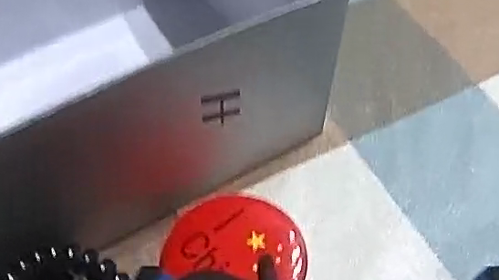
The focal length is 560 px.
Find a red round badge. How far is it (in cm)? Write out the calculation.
Pixel: (236, 240)
Endpoints: (168, 229), (307, 249)
Span in the image = sqrt((307 - 168)^2 + (249 - 229)^2) = 140 px
Physical span: about 4.2 cm
Depth = focal length * physical span / span in the image = 560 * 4.2 / 140 = 16.8 cm
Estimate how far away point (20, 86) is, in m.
0.189
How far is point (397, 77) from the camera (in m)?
0.219
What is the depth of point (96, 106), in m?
0.118
